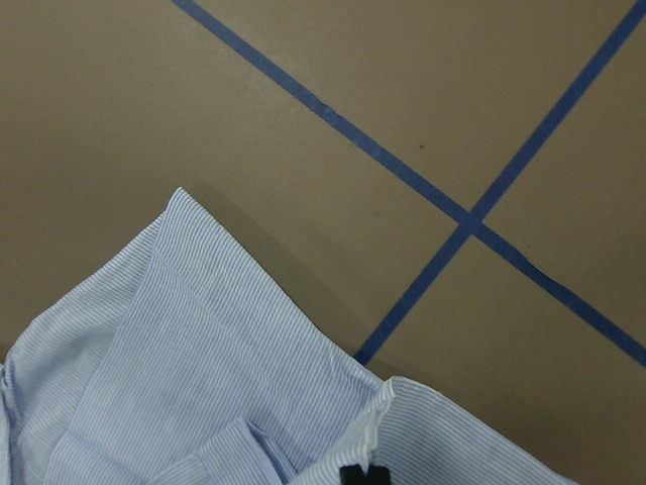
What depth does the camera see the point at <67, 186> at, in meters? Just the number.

0.353

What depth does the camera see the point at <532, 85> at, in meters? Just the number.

0.311

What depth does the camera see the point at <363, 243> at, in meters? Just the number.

0.317

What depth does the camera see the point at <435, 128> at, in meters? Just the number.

0.318

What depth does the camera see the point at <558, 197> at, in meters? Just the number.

0.304

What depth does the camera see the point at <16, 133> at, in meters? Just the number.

0.364

